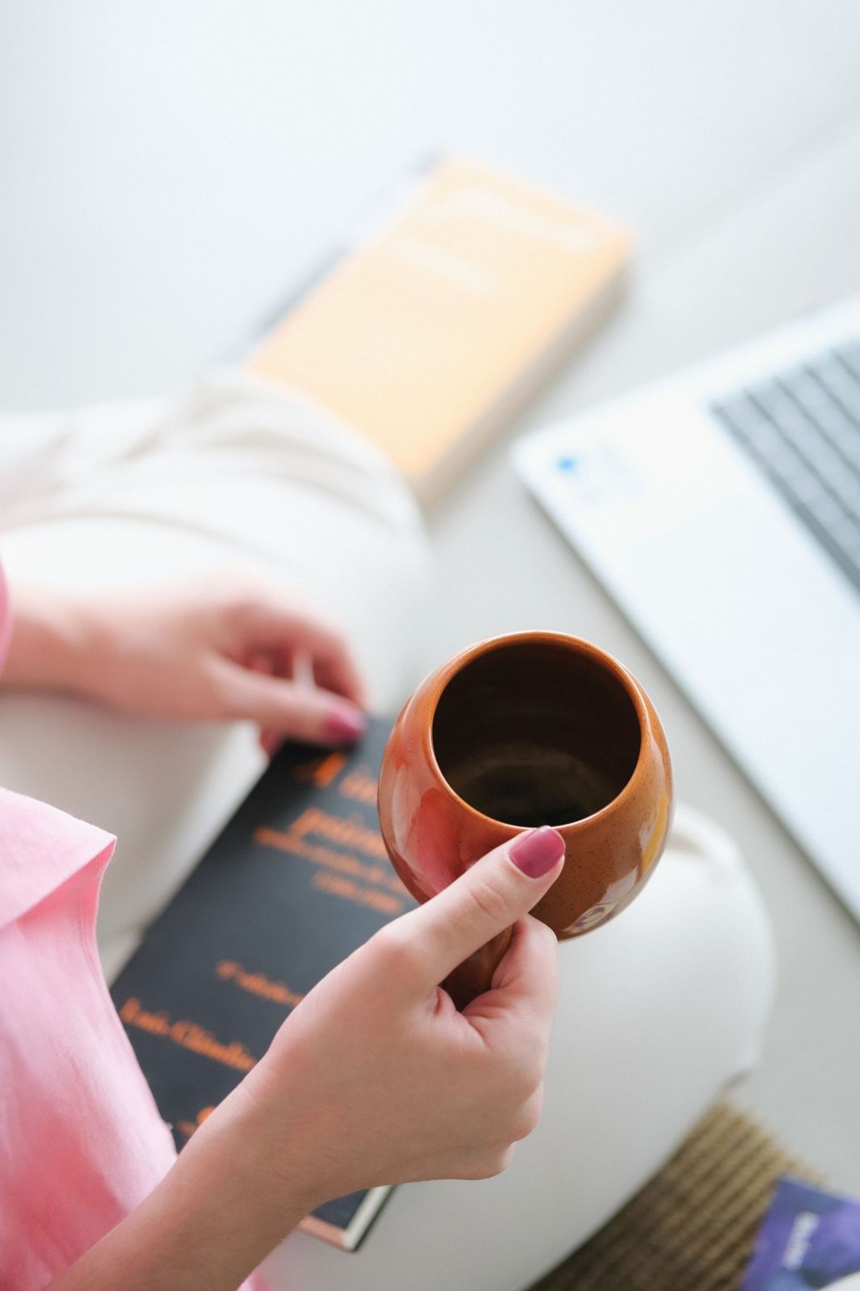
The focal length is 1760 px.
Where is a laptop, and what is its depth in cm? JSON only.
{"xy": [736, 555], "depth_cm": 65.4}
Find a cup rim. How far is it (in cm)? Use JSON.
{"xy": [541, 639], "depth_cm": 45.3}
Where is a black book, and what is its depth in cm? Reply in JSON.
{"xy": [262, 941], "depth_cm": 57.0}
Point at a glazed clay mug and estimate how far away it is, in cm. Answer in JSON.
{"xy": [527, 777], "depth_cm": 49.0}
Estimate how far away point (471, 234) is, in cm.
84.5
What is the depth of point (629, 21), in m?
1.114
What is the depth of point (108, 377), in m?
1.028
